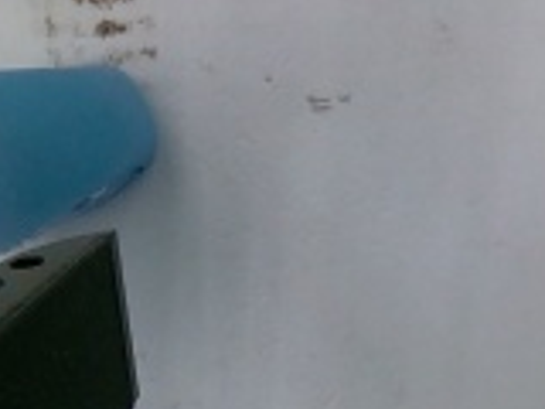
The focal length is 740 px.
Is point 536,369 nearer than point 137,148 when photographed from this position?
No

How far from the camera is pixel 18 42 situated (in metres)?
0.29

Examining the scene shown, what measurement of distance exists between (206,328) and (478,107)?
0.462 feet

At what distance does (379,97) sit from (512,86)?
0.05 m

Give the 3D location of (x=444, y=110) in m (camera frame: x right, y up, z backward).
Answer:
(0.067, 0.036, -0.282)

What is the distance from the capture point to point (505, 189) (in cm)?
28.5

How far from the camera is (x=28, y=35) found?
292mm

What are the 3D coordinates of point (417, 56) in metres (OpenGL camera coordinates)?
(0.056, 0.056, -0.279)

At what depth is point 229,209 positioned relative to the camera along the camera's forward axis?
298 millimetres

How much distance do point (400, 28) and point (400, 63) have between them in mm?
13

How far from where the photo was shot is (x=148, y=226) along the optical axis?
0.992 feet

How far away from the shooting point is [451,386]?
0.30 metres

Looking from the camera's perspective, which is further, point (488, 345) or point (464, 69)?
point (488, 345)

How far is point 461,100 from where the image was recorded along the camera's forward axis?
0.28 meters

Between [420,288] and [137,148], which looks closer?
[137,148]

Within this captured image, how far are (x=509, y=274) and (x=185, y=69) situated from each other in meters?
0.15

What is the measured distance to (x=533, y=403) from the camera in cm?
30.2

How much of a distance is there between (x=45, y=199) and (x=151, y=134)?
8.8 cm

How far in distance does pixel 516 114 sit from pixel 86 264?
0.734 ft

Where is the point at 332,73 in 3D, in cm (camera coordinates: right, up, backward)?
(2.4, 5.0, -28.4)

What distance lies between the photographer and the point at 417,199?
289 mm
